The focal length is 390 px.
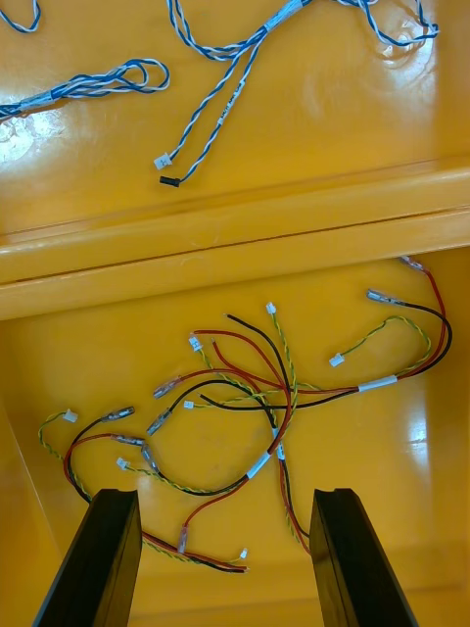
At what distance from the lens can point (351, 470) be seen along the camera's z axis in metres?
0.261

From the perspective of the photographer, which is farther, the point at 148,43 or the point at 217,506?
the point at 217,506

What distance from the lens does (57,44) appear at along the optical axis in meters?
0.189

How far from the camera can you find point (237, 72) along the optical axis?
0.629 feet

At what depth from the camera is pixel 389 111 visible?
0.197m

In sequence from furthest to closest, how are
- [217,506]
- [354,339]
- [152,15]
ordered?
1. [217,506]
2. [354,339]
3. [152,15]

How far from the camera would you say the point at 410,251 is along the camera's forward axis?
0.508ft

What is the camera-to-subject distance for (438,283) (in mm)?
222

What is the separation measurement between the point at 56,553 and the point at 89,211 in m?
0.254

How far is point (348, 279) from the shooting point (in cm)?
22.3

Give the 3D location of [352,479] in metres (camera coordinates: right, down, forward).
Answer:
(0.087, 0.114, 0.264)

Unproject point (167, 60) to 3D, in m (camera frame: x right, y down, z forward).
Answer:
(-0.029, -0.126, 0.190)

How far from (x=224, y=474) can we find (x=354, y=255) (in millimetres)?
180

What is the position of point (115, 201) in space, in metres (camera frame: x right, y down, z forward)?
(-0.061, -0.061, 0.212)

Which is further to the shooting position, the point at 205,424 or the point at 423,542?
the point at 423,542

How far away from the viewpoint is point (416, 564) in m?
0.286

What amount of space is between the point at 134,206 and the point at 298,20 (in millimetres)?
122

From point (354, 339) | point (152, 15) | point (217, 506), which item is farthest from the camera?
point (217, 506)

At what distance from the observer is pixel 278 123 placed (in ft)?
0.653

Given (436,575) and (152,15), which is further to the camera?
(436,575)

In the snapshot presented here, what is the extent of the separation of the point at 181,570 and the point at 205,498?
7.1cm

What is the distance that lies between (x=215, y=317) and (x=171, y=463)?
10.8cm

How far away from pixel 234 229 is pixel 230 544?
24.0 cm
